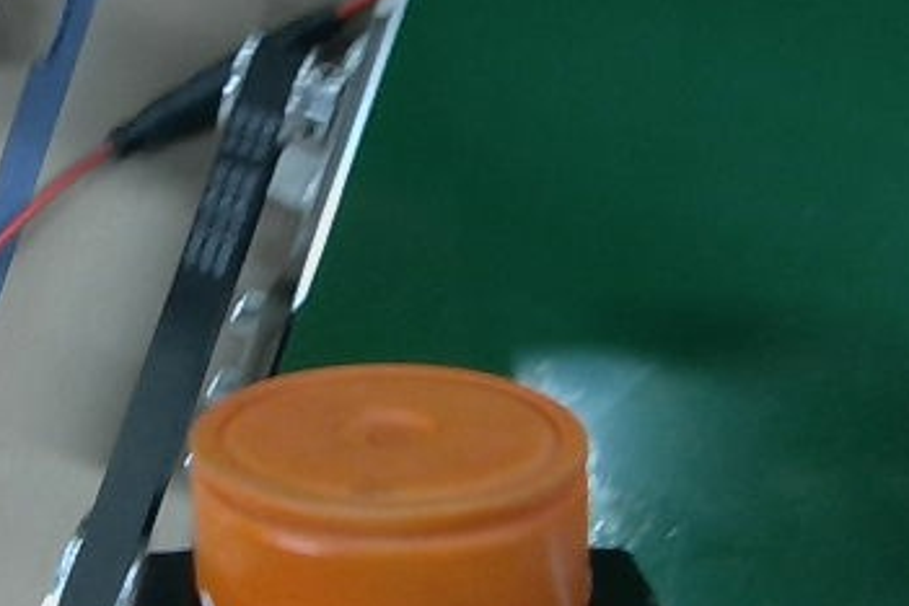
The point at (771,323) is 7.3 centimeters above the table.
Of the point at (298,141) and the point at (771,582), the point at (298,141) is lower.
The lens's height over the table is 27.8 centimeters.
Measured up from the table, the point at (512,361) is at 7.3 centimeters.
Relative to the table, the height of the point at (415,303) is 7.3 centimeters.
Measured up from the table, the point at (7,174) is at 0.0 centimeters.
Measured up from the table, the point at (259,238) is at 5.1 centimeters.
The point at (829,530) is 7.4 centimeters above the table.
